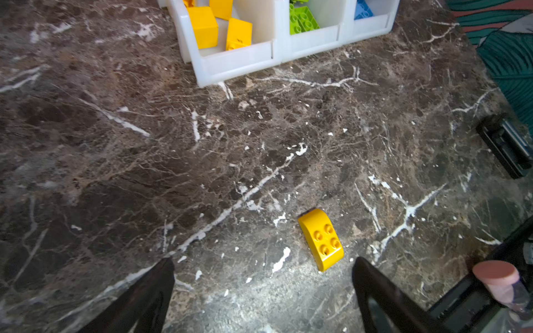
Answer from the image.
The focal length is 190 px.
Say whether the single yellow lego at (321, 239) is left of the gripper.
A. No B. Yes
A. No

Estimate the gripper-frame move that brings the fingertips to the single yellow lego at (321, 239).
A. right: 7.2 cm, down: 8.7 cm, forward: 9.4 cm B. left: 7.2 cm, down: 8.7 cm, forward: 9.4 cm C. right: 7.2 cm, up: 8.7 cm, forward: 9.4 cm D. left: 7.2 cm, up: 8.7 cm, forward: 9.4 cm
A. right: 7.2 cm, down: 8.7 cm, forward: 9.4 cm

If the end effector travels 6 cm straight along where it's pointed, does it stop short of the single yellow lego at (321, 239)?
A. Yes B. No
A. Yes

